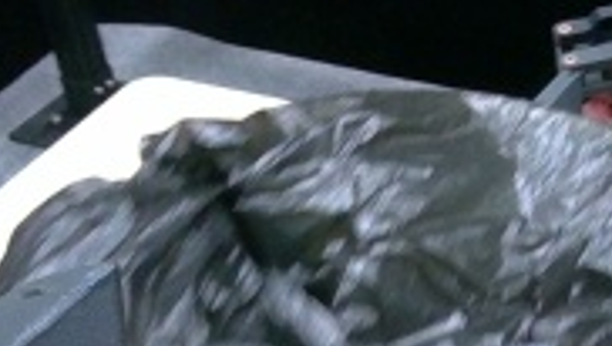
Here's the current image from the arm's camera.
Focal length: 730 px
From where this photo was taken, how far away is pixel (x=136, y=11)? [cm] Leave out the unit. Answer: 166.7
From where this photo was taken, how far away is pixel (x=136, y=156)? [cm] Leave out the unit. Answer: 58.5
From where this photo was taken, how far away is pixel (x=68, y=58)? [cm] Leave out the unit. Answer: 168.3
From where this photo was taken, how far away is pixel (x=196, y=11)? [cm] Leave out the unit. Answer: 159.8
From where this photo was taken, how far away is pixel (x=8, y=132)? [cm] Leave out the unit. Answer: 181.1
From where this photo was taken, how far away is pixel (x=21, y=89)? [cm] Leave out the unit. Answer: 196.8
